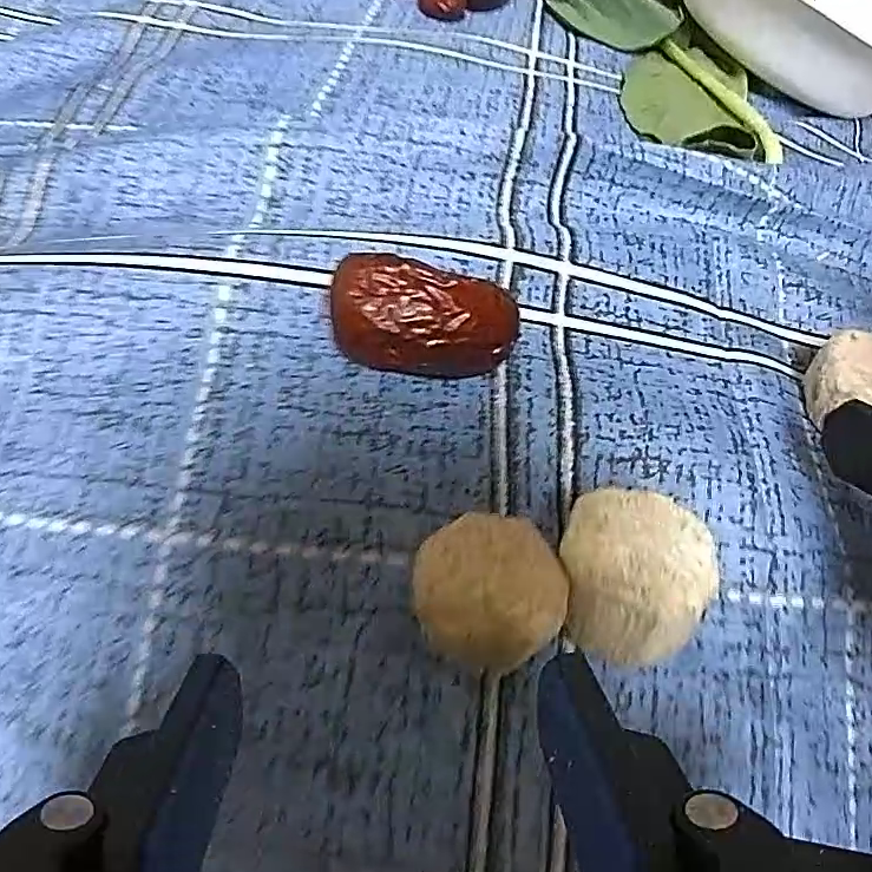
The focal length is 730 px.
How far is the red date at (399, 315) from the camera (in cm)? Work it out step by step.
Actual size ≈ 4.2 cm
Edge pixels: (330, 299), (515, 343)
Size in the image = √((515 - 330)² + (343 - 299)²) = 190 px
Distance = focal length × actual size / size in the image = 730 × 4.2 / 190 = 16.1 cm
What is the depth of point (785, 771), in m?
0.130
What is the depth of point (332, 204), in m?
0.193
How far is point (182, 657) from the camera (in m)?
0.135
